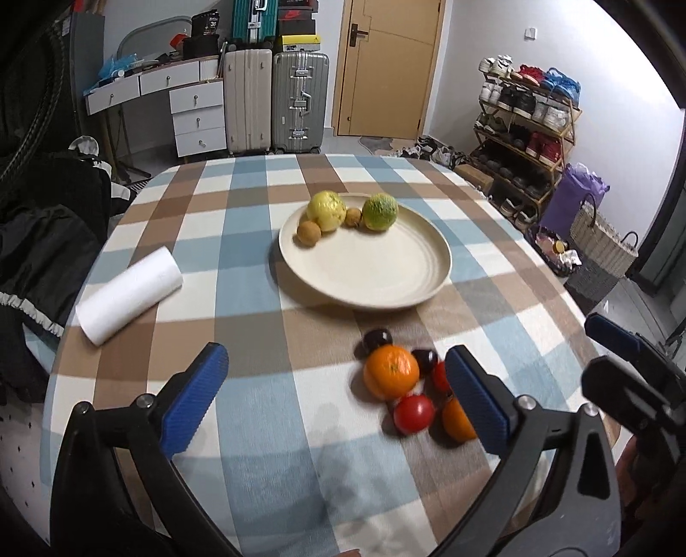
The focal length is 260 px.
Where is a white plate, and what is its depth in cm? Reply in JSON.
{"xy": [396, 268], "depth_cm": 29.5}
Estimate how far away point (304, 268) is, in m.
0.276
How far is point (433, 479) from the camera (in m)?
0.138
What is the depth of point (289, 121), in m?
1.490
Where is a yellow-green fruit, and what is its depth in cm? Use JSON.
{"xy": [327, 208], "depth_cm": 29.8}
